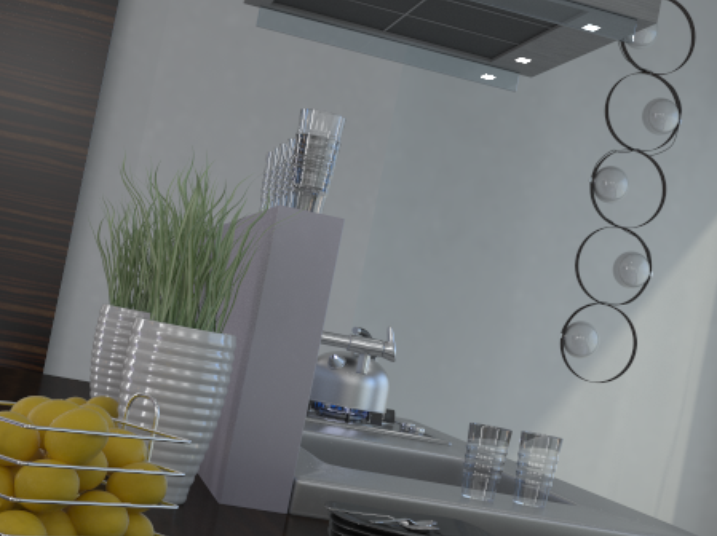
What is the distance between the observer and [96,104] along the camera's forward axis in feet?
17.5

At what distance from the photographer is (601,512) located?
2429 millimetres

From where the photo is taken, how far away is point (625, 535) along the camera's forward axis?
2211 mm

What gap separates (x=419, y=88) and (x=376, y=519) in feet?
15.7

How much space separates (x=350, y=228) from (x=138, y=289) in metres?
2.77

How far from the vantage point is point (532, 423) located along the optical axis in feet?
21.8

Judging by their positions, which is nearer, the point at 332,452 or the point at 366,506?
the point at 366,506

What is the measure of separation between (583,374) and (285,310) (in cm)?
476

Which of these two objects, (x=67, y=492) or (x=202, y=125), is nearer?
(x=67, y=492)

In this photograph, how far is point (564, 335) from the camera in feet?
19.6

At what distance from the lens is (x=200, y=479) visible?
2336mm

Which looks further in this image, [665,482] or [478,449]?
[665,482]

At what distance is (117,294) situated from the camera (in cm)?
283

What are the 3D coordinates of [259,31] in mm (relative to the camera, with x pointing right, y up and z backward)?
(-374, 908, -5531)

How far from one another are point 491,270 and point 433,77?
0.93 m

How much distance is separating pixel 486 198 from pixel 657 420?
137cm

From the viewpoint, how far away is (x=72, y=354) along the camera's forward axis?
5.38 m

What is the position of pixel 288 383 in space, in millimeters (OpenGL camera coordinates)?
(-103, -172, -2108)

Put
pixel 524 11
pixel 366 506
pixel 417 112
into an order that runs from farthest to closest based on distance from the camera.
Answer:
pixel 417 112 > pixel 524 11 > pixel 366 506

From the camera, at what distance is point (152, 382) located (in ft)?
6.40

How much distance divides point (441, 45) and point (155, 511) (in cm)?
264

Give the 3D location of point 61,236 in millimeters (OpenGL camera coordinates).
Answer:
(-1080, 111, -5320)

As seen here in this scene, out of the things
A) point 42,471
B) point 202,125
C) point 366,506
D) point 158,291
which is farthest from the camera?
point 202,125
